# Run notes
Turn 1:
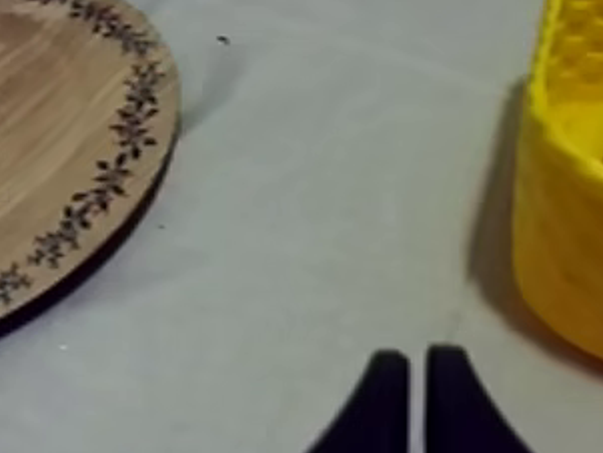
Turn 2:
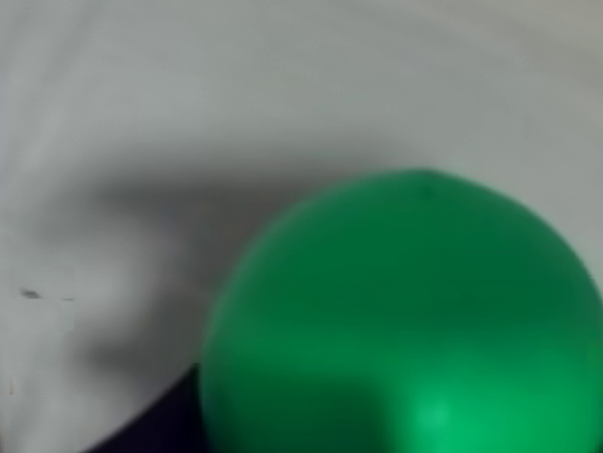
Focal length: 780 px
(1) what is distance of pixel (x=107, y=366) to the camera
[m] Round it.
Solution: 0.37
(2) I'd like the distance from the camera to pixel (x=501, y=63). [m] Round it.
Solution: 0.43
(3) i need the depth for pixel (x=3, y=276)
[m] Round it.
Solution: 0.37
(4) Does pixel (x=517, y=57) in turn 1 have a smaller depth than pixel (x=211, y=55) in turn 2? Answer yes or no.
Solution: No.
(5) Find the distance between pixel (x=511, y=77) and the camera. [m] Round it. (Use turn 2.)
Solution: 0.43
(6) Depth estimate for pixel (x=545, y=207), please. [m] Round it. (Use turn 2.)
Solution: 0.42
